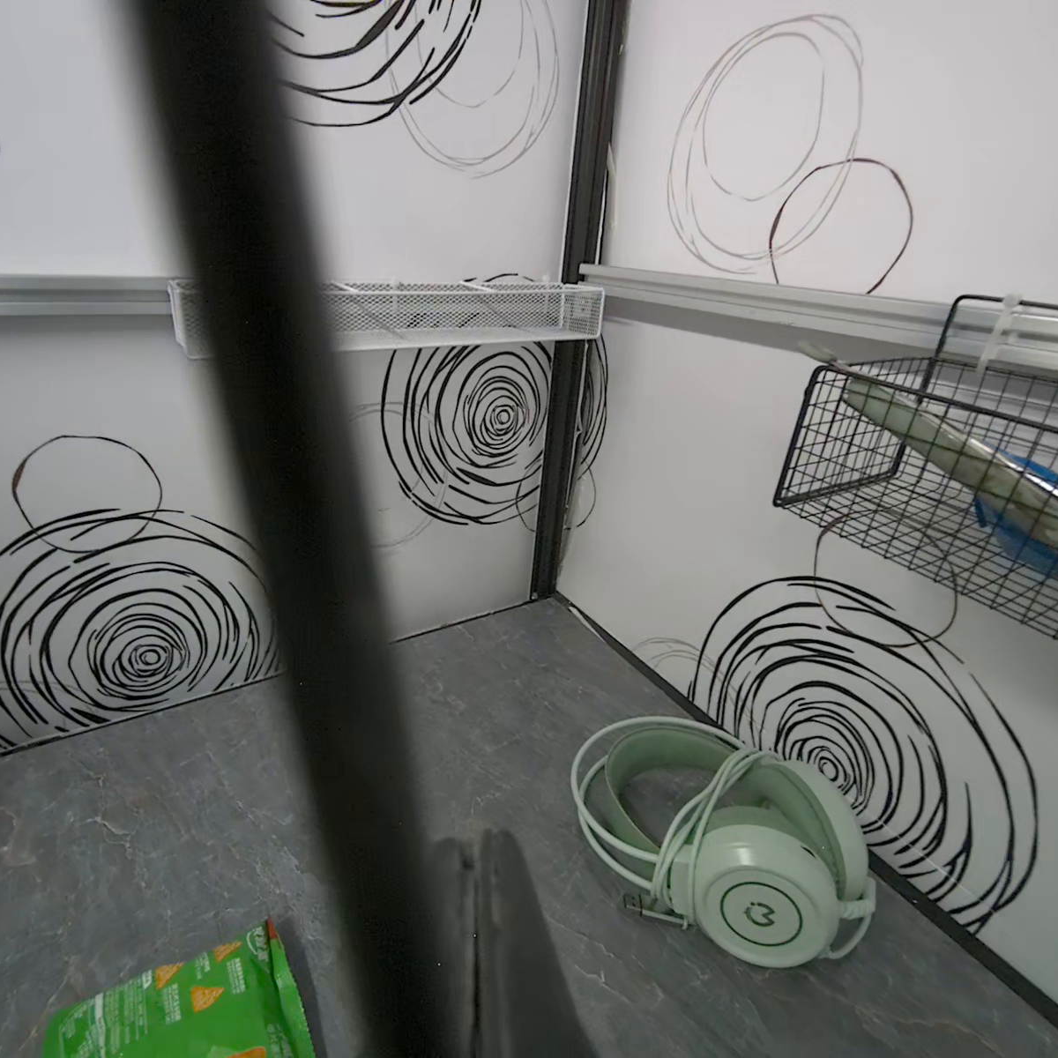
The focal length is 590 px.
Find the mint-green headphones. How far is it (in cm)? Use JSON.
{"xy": [763, 875], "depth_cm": 40.2}
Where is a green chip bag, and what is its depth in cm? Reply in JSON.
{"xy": [217, 1004], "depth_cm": 36.2}
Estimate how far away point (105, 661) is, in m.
0.649
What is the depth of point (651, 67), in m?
0.641
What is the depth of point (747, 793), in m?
0.490
